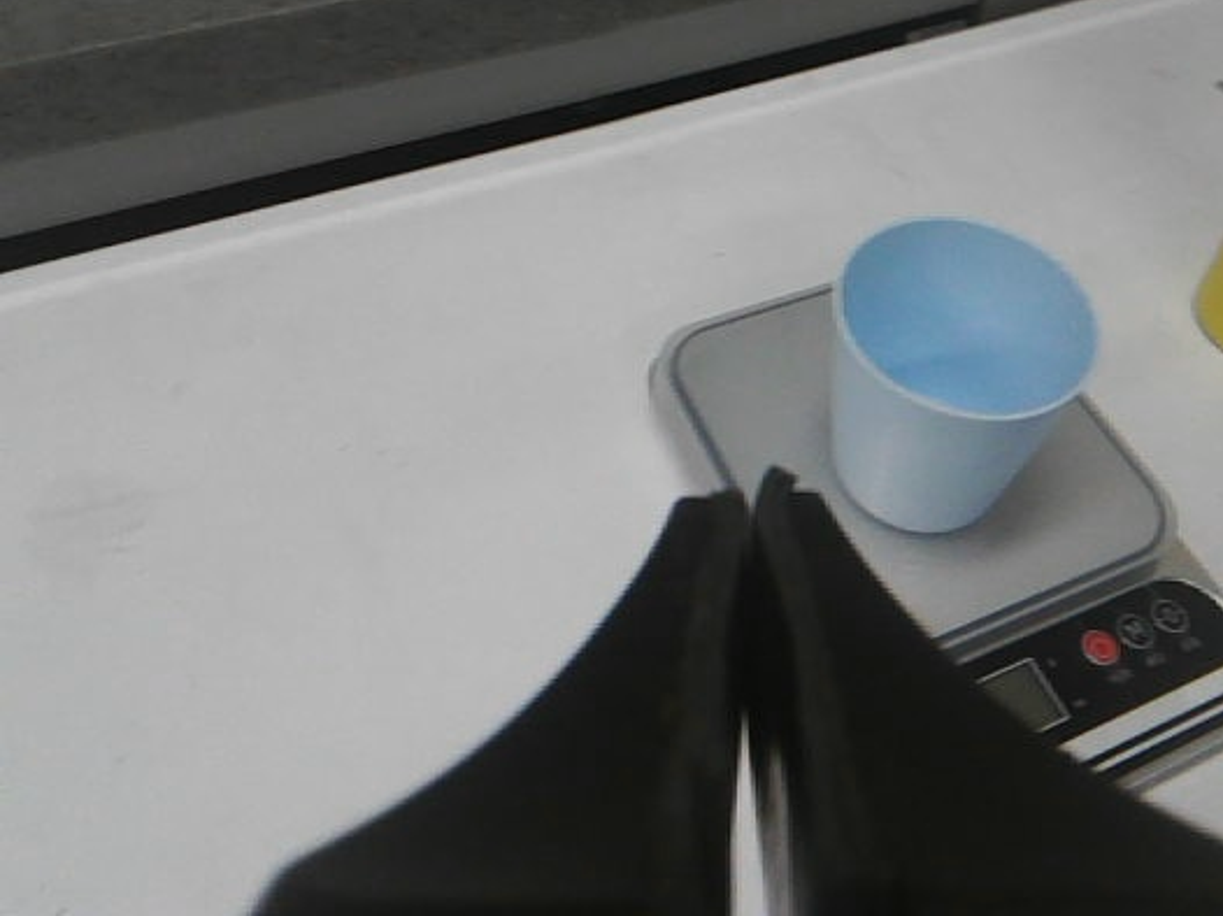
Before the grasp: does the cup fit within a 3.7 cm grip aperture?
No.

